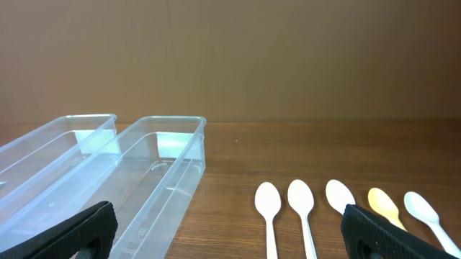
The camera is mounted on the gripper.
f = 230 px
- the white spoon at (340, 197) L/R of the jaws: right
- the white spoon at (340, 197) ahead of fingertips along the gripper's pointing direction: 7.8in
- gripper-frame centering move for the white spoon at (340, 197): right: 6.4in, then down: 6.4in
